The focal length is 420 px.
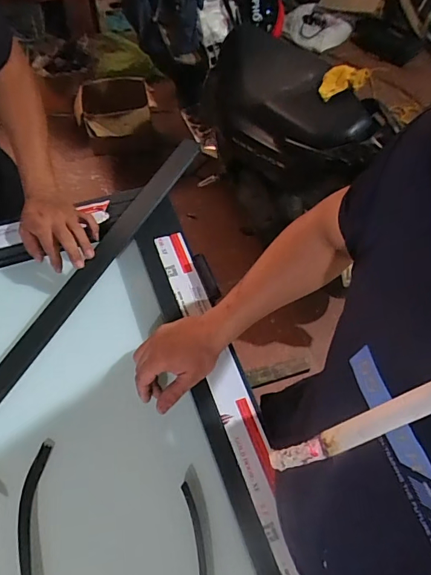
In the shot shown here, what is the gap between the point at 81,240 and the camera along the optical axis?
729 mm

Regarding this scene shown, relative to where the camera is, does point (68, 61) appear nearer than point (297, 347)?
No

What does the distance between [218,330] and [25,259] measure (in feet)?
1.323

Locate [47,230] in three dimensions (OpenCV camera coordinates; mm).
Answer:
(-289, -98, 726)

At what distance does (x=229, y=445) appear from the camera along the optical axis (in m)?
0.608

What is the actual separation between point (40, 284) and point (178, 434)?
37.5 cm

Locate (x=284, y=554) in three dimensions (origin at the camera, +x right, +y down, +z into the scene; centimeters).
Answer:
(8.7, 33.5, 53.2)

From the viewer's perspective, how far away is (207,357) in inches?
24.34

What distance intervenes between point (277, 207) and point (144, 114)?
38.27 inches

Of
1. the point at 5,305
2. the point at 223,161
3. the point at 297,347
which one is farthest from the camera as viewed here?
the point at 297,347

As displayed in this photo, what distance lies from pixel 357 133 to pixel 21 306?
90.9cm

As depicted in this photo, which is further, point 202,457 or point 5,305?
point 5,305

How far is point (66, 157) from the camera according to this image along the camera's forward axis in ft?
6.785

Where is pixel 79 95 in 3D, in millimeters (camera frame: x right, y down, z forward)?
(-650, -917, 2015)

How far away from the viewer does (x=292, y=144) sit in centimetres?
111.1

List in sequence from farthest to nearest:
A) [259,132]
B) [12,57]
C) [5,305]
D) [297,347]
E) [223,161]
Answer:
1. [297,347]
2. [223,161]
3. [259,132]
4. [5,305]
5. [12,57]

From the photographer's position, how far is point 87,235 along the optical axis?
2.488 feet

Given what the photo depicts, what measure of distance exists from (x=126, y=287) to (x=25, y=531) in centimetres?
38.5

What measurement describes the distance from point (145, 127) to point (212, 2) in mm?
615

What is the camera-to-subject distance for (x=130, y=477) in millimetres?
605

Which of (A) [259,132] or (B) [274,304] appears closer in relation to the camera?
(B) [274,304]

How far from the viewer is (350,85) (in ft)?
3.806

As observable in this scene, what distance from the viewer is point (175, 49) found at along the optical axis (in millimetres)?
1728
